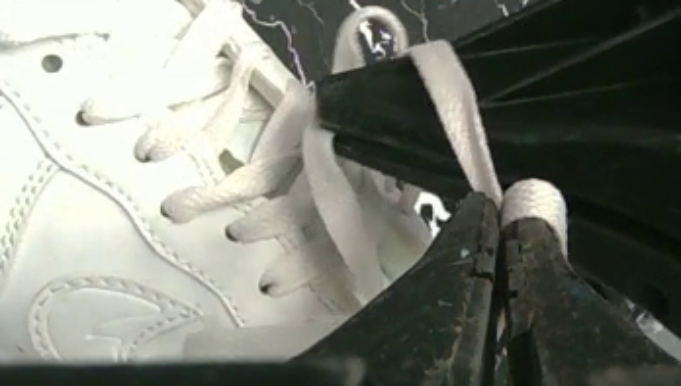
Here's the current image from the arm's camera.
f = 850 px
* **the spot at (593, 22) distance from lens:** 0.179m
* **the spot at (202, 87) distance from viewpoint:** 0.194m
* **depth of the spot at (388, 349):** 0.081m
